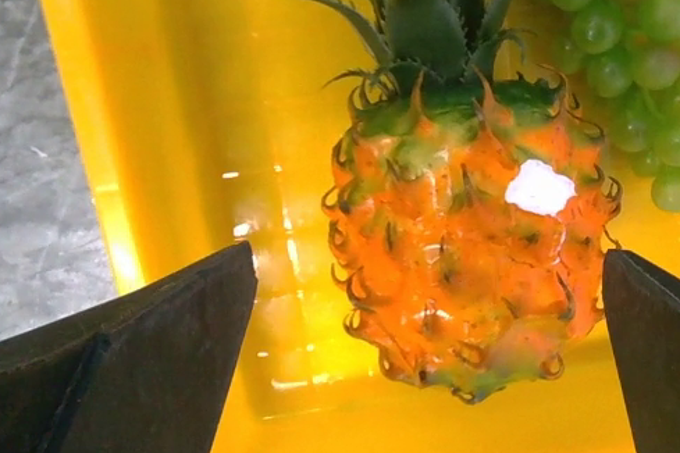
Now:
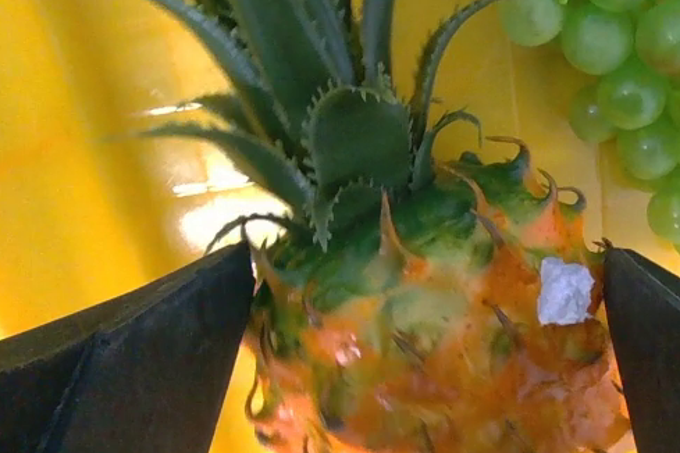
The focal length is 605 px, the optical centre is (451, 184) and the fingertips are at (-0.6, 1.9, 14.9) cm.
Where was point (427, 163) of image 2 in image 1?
[475, 65]
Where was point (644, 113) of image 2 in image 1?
[606, 39]
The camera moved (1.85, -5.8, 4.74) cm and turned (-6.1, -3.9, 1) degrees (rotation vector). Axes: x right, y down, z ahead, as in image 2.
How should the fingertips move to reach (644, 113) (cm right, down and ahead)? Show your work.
In image 1: (606, 39)
Lens distortion: small
Corrected for the turn = (606, 39) rotated by (6.1, 3.9, -1) degrees = (653, -38)
Parallax in y = -38 − 113 = -151 px
Pixels from centre = -38 − 184 = -222 px
Depth = (focal length × move down − pixels from centre × move ahead) / parallax = (605 × (-5.8) − (-222) × 4.74) / (-151) = (-3509 − (-1052.28)) / (-151) = -2456.72 / (-151) = 16.3 cm
Right of the camera = (x − centre x) × depth / focal length = (644 − 451) × 16.3 / 605 = 5.2 cm
Down from the camera = (y − centre y) × depth / focal length = (113 − 184) × 16.3 / 605 = -1.9 cm
From the fingertips = (right, down, depth) − fingertips = (5.2, -1.9, 16.3) − (-0.6, 1.9, 14.9) = (5.8, -3.8, 1.4) cm
Between the fingers? no
